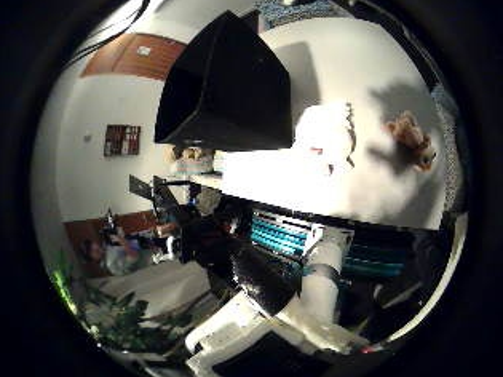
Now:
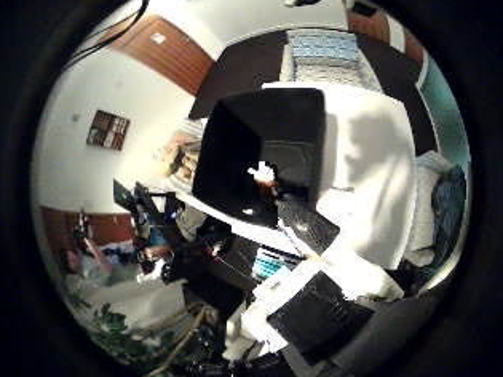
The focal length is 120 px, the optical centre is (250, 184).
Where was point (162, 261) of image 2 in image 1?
[171, 237]
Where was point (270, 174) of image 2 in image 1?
hidden
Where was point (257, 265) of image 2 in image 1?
[253, 230]
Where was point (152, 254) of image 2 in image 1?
[162, 231]
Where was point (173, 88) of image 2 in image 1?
hidden
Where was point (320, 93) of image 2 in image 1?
[229, 14]
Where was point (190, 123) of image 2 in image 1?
hidden
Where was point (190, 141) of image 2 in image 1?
hidden
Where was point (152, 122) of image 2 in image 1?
hidden
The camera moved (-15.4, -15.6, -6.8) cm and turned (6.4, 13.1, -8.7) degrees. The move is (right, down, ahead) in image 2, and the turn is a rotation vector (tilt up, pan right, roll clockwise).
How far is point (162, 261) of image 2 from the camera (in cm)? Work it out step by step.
In image 1: (171, 237)
Lens distortion: too large to triangulate
Depth by eye ≈ 55.2 cm
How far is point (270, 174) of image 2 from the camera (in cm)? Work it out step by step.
In image 1: hidden, so can't triangulate
Depth by eye ≈ 44.3 cm
